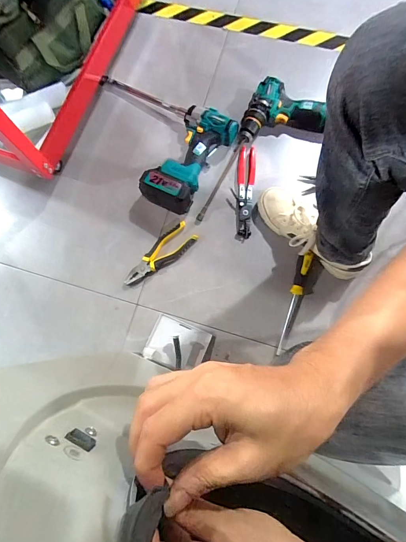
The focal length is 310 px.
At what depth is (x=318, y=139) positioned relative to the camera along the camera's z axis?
2.357 feet

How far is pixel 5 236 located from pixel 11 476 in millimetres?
670

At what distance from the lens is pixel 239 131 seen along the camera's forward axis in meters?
0.690

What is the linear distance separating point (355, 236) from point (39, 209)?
2.128 feet

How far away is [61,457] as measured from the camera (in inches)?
6.83

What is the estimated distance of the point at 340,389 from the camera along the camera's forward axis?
193 mm

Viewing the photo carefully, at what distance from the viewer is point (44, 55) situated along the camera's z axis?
0.600 m

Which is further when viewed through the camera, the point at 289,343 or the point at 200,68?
the point at 200,68

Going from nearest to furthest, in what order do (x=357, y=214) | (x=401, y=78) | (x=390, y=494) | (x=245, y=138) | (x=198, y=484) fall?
(x=198, y=484) < (x=401, y=78) < (x=357, y=214) < (x=390, y=494) < (x=245, y=138)

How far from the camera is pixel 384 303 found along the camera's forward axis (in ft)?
0.748

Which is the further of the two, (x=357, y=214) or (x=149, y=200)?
(x=149, y=200)

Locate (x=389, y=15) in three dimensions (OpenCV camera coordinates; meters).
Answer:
(0.151, -0.208, 0.259)

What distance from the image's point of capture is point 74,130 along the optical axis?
74.1cm

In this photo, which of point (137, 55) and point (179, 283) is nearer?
point (179, 283)

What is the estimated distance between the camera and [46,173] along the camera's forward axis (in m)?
0.622

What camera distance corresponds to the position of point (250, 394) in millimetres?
179

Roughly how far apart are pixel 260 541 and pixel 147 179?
23.26 inches

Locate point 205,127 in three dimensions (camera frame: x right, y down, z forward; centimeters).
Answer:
(0.6, -31.1, 67.7)

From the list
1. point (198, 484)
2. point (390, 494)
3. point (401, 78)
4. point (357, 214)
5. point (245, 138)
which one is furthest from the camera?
point (245, 138)

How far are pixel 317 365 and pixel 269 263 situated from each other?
0.485 m

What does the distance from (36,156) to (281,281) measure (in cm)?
54.5

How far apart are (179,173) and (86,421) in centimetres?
52.5

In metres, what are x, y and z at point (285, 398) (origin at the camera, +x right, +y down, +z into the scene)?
(0.049, 0.075, 0.183)
